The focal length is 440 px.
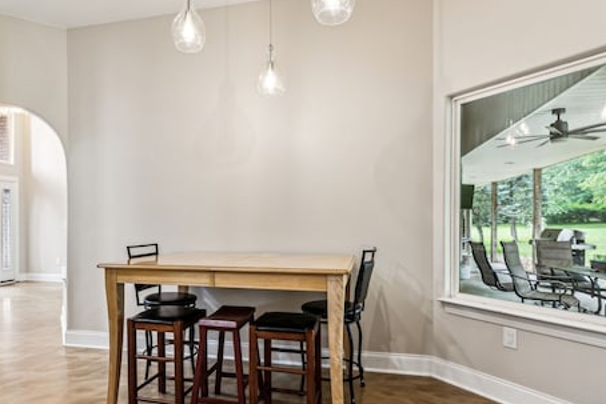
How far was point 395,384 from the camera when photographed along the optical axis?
3181 millimetres

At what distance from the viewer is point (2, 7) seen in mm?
3627

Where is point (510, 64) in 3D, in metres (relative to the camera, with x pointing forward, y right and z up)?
(2.98, 1.29, 0.86)

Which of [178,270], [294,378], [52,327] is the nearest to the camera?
[178,270]

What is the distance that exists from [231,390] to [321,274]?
4.29ft

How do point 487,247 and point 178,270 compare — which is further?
point 487,247

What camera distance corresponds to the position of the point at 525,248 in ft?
10.1

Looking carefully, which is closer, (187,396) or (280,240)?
(187,396)

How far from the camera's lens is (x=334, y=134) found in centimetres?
360

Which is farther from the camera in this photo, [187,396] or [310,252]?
[310,252]

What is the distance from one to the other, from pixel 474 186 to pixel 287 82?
5.43ft

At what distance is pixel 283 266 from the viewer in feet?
8.14

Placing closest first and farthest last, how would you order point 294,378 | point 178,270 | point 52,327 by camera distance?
point 178,270 < point 294,378 < point 52,327

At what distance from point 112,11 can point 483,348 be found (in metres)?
3.99

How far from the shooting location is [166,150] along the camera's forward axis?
3852 mm

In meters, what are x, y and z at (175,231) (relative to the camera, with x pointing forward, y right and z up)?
(3.80, -1.13, -0.26)

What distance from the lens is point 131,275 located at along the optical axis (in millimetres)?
2557

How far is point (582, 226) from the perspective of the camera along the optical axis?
2.76 metres

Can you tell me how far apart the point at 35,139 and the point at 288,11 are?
7070mm

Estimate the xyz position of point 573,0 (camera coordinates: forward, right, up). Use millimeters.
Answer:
(2662, 1478, 1108)

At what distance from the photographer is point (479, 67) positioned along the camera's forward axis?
3.17 m

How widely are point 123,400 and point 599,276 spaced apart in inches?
118

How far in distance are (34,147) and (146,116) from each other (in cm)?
609
